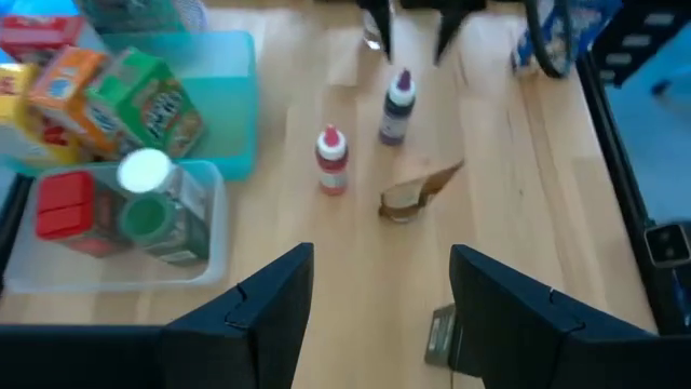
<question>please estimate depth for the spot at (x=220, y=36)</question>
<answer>450 millimeters</answer>
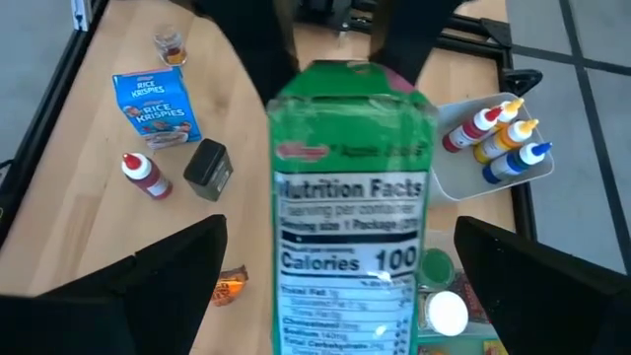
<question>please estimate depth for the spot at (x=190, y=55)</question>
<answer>526 millimeters</answer>
